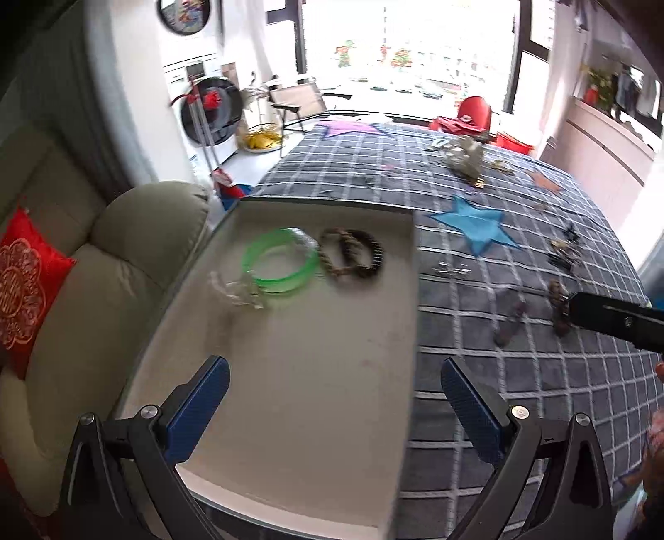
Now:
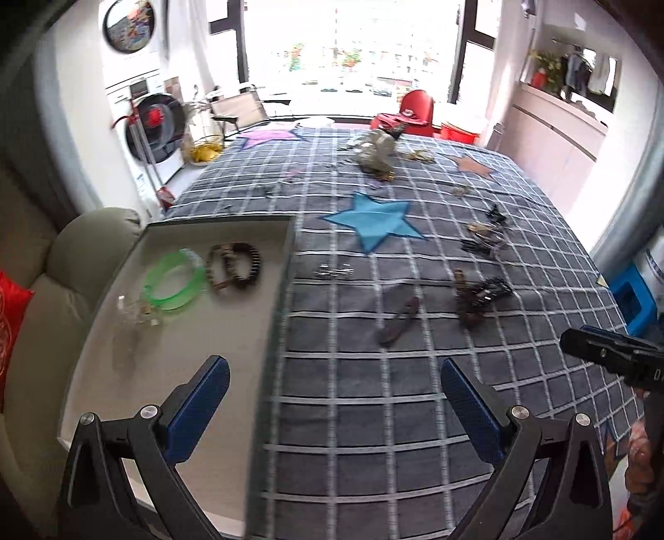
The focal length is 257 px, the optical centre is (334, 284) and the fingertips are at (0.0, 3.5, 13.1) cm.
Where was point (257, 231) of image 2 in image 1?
[371, 220]
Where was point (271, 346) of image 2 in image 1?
[416, 339]
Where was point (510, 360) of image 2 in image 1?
[587, 367]
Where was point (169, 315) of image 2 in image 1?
[274, 298]
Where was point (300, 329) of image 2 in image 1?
[424, 324]
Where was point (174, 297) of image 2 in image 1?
[284, 280]
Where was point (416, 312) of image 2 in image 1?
[521, 316]
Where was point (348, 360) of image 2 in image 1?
[472, 357]
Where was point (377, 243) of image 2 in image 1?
[483, 248]
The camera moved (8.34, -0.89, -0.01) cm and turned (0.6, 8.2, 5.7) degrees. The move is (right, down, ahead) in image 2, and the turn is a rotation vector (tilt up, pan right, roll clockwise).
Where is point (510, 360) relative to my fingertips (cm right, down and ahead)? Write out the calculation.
In image 1: (587, 367)
Lens distortion: too large to triangulate
Depth by eye: about 19.9 cm
Right of the camera: about 17.1 cm
Down from the camera: about 7.4 cm
Offset = (right, down, depth) - fingertips = (17.1, 7.4, 19.9) - (0.0, 3.5, 13.1) = (17.1, 3.9, 6.8) cm
Is that point where the fingertips would close? no
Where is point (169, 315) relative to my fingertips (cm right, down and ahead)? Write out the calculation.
In image 1: (274, 298)
Lens distortion: too large to triangulate
Depth by eye: about 22.0 cm
Right of the camera: about -16.8 cm
Down from the camera: about 3.1 cm
Offset = (right, down, depth) - fingertips = (-16.8, 3.1, 22.0) - (0.0, 3.5, 13.1) = (-16.8, -0.4, 8.9) cm
Is that point where the fingertips would close? no
